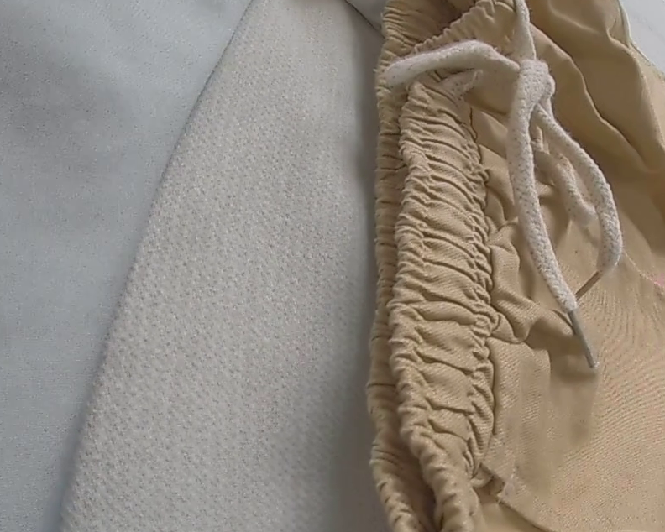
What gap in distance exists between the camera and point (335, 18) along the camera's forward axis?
0.487ft

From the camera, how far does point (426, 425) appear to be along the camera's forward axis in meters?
0.08

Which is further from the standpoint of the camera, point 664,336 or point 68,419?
point 664,336

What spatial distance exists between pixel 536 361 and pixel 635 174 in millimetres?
138

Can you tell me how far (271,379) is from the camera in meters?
0.10

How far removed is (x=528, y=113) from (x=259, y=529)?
128mm

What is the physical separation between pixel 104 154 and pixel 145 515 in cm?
7.2

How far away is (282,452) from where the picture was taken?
0.299ft

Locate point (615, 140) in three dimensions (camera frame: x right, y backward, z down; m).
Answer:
(0.121, -0.164, -0.060)

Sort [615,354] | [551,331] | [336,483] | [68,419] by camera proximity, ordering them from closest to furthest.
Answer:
1. [68,419]
2. [336,483]
3. [551,331]
4. [615,354]

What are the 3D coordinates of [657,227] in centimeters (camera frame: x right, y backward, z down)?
(17.9, -20.1, -2.7)

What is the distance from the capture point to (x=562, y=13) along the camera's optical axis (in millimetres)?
139

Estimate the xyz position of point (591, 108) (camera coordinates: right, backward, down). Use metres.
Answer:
(0.102, -0.155, -0.068)

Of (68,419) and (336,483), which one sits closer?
(68,419)

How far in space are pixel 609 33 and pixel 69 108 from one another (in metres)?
0.18

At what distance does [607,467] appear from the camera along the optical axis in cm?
12.1

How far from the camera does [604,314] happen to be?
0.15 meters

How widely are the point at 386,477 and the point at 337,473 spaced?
0.078 feet

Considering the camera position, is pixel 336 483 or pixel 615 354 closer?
pixel 336 483

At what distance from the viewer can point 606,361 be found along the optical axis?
0.463ft

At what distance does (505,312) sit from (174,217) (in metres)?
0.08

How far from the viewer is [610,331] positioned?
5.89 inches

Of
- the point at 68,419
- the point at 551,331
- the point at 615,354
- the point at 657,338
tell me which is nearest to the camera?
the point at 68,419
